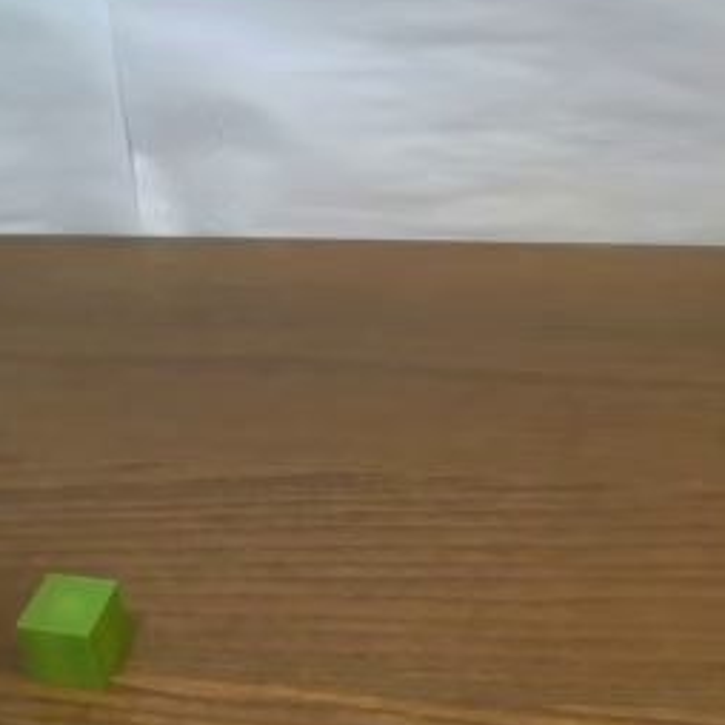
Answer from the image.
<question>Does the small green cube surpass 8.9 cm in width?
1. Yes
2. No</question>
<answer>2.</answer>
